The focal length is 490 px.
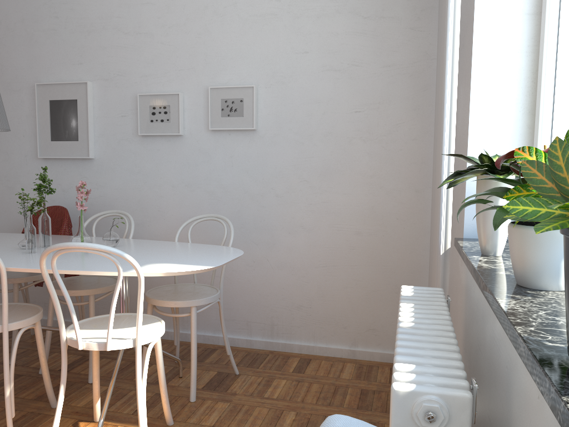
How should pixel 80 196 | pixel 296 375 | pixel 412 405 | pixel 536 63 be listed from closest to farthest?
pixel 412 405 < pixel 536 63 < pixel 80 196 < pixel 296 375

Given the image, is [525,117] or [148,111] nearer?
[525,117]

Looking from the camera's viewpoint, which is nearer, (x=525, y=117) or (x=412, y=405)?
(x=412, y=405)

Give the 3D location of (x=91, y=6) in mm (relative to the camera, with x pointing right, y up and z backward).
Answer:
(-1318, 1468, -3364)

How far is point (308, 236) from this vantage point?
3.14 metres

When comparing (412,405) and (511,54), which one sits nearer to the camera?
(412,405)

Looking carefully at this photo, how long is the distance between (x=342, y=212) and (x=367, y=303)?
59cm

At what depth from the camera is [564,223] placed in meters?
0.52

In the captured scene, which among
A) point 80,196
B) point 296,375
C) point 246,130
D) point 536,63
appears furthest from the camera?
point 246,130

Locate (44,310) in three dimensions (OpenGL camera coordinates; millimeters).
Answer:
(-1806, -664, -3702)

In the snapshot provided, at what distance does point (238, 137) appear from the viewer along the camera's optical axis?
10.5 ft

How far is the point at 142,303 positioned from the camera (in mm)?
1894

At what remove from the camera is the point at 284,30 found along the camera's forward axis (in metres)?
3.05

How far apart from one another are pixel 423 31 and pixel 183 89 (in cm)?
154

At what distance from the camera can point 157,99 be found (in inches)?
128

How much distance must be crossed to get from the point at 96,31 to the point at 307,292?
228 centimetres

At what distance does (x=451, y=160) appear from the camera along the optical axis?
5.75 ft

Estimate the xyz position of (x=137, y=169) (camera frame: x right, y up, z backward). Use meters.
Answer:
(-1.01, 0.36, -3.40)

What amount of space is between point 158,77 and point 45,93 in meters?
0.86

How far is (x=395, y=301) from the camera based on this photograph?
3042mm

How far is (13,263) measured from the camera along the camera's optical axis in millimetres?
2102

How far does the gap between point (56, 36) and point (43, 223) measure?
1650mm

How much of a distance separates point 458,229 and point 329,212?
1.13 metres
